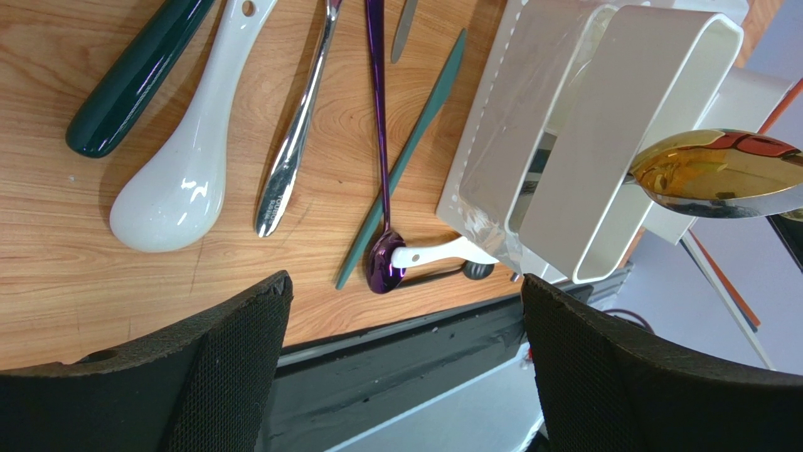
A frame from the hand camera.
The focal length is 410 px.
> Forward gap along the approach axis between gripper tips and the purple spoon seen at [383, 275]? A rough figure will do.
9cm.
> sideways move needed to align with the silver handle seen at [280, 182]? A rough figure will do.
7cm left to line up with the silver handle seen at [280, 182].
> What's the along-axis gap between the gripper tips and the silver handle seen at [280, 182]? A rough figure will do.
Roughly 8cm ahead of the tips.
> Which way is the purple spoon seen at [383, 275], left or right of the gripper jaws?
Left, as far as I can tell.
